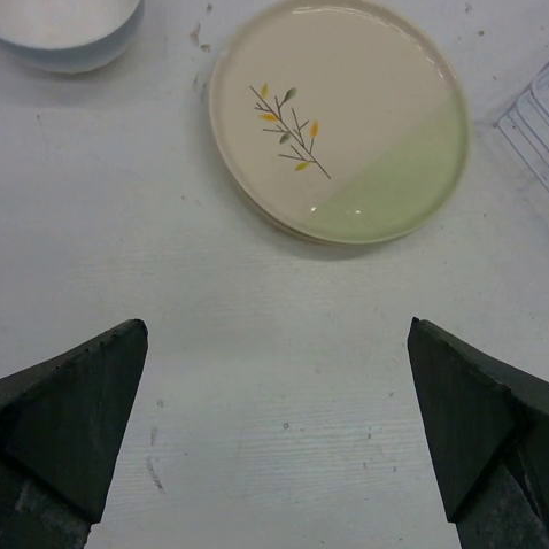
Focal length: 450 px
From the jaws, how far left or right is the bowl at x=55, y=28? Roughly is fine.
Left 0.18 m
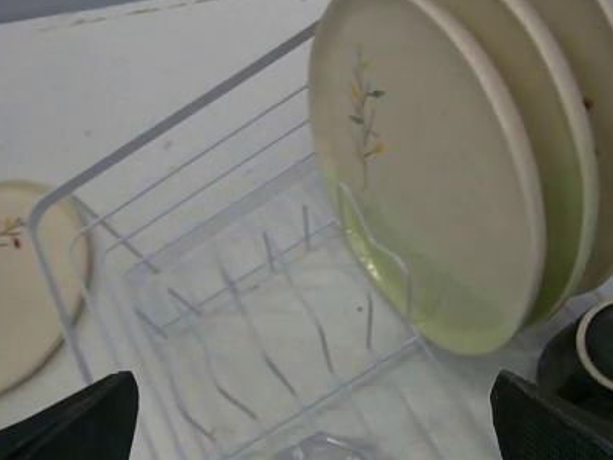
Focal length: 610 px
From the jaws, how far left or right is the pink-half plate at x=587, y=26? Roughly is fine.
Right 0.12 m
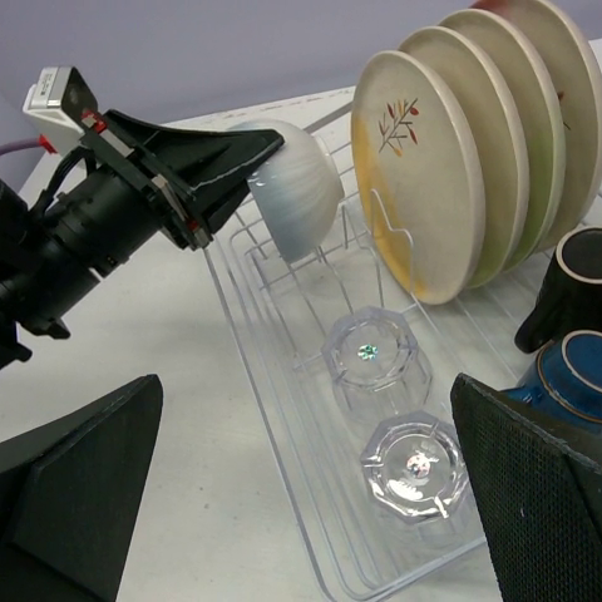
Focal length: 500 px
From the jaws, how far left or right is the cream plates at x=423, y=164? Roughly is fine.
Right 0.09 m
